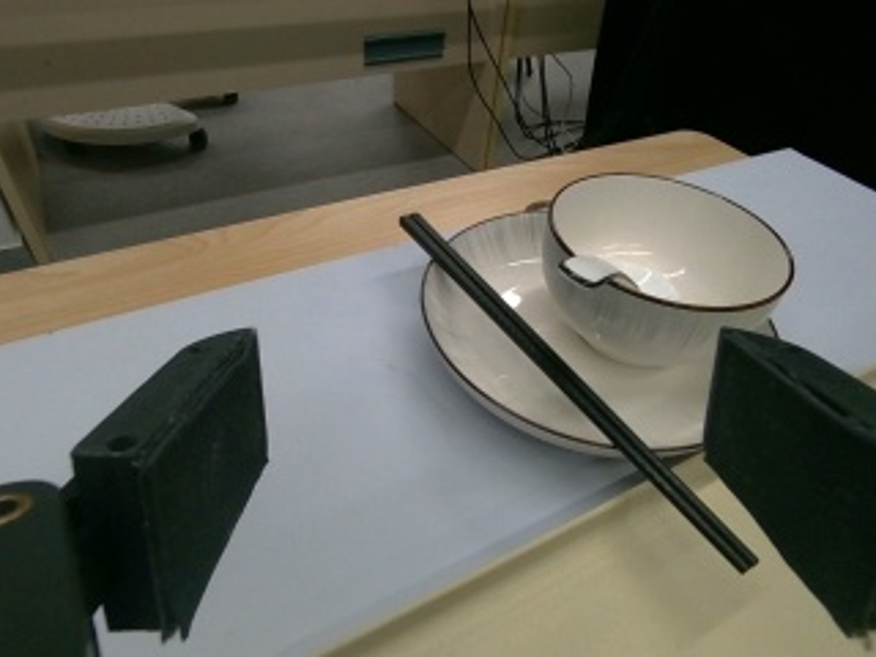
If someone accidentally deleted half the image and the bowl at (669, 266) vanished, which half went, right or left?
right
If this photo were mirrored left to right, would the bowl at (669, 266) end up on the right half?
no
